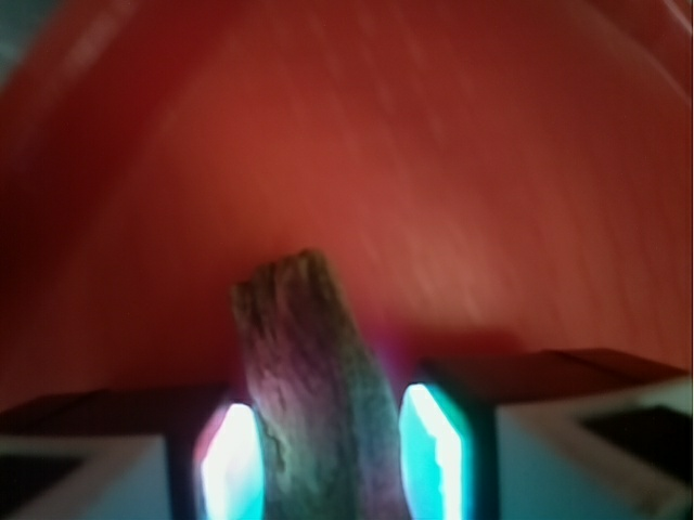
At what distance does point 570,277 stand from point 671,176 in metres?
0.038

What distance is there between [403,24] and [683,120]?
0.242 ft

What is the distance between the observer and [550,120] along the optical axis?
0.074m

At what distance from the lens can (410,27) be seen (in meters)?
0.071

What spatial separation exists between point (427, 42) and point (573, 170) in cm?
4.2

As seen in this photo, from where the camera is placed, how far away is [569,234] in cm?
7.6

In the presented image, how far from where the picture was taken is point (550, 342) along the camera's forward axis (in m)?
0.075

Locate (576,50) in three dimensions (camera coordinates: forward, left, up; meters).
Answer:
(0.074, -0.055, 0.048)

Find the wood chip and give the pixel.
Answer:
(315, 379)

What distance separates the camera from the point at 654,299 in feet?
0.256

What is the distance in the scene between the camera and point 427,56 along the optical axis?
0.234ft

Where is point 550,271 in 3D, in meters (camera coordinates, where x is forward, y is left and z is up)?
(0.075, -0.048, -0.001)

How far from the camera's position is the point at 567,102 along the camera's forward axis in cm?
7.4

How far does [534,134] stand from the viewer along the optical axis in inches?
2.91

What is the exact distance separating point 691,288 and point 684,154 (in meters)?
0.033
